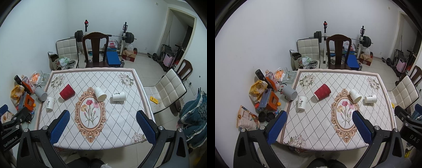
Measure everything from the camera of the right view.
The red ribbed cup at (322, 92) lies at a distance from the orange box at (272, 99) of about 36 centimeters.
Of the two, the grey ribbed cup at (290, 93) and the dark wooden chair at (338, 52), the farther is the dark wooden chair.
To fit around the red ribbed cup at (322, 92), the fingers should spread 11 centimeters.
The grey ribbed cup at (290, 93) and the dark wooden chair at (338, 52) sit about 102 centimeters from each other.
From the lens, the orange box at (272, 99) is about 49 centimeters away.
